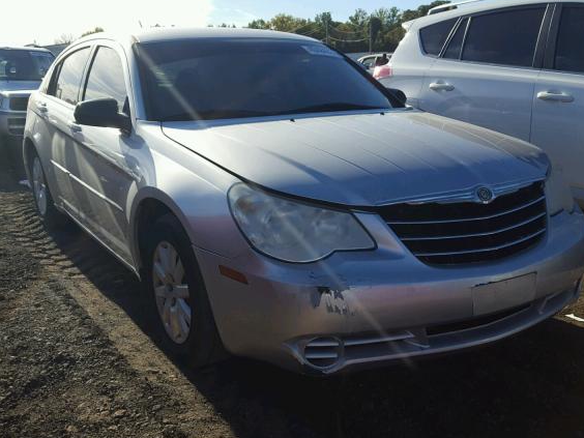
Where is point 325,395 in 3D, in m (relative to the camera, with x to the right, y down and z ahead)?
(0.15, 0.76, 2.76)

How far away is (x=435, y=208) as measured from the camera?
2.45 m

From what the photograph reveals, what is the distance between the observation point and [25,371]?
2.99 m

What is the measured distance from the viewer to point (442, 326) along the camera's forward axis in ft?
8.00

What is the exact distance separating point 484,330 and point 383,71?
158 inches

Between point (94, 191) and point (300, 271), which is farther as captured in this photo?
point (94, 191)

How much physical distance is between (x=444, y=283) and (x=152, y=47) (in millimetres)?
2307

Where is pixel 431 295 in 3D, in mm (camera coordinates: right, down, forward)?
(502, 276, 2292)

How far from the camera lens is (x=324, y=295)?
2.24 metres

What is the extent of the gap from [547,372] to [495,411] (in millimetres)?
453

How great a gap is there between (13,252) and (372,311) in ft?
11.7

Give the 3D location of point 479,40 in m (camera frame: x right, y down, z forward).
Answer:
(1.59, -1.51, 5.36)

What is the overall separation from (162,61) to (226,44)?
46cm

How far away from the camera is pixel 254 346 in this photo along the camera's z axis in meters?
2.46

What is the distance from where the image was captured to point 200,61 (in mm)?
3644

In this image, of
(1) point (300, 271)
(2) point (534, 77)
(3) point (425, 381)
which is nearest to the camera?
(1) point (300, 271)

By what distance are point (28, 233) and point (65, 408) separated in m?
3.09

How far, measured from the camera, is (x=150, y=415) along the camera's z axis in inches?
103

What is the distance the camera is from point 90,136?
12.6 feet

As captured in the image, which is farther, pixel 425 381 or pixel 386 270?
pixel 425 381

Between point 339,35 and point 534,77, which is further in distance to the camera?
point 339,35

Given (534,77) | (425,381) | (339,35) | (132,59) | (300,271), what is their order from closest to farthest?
(300,271) → (425,381) → (132,59) → (534,77) → (339,35)

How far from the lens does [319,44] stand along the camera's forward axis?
4421mm
